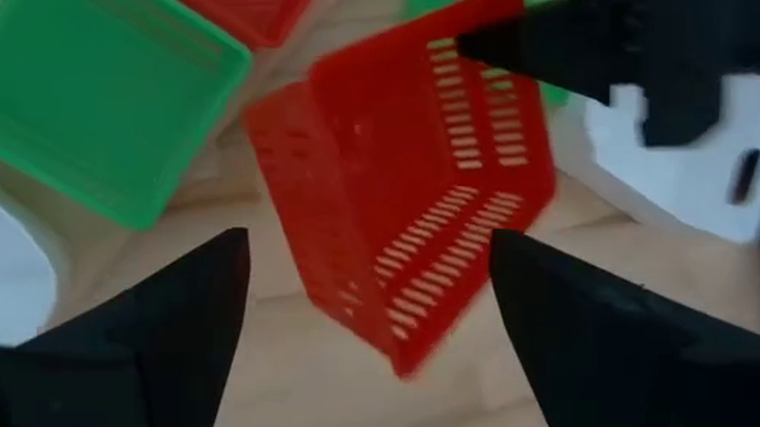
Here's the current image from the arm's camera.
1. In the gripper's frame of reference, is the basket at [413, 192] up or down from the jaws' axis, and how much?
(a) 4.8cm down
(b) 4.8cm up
a
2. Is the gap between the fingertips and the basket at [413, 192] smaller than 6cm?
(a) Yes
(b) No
b
